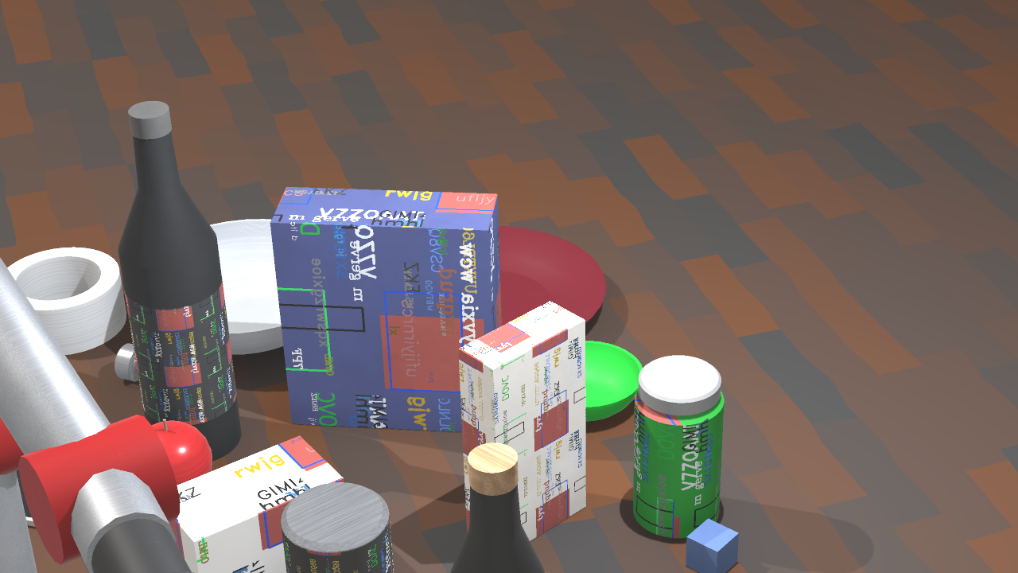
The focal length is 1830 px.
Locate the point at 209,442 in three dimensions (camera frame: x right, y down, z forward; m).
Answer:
(-0.242, 0.126, 1.473)

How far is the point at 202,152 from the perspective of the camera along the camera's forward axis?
1.949 metres

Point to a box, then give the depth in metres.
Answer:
[530,409], 1.325 metres

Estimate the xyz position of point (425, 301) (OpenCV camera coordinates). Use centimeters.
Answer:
(-6.6, 1.2, 144.4)

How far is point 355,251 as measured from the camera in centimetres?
142.7

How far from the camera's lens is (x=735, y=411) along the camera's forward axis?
5.001 ft

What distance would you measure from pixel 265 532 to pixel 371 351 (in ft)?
0.699

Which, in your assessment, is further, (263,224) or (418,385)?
(263,224)

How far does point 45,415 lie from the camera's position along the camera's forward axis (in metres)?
1.053

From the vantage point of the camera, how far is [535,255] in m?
1.721

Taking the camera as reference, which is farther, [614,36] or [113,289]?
[614,36]

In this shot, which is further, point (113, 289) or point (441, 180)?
point (441, 180)

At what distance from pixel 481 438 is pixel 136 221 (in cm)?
31.2

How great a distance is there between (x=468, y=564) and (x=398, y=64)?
1.096 m

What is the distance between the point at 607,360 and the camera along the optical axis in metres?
1.559

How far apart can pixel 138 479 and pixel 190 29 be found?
127.8 centimetres

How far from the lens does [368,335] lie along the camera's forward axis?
1467 mm

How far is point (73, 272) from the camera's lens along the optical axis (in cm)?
168.3
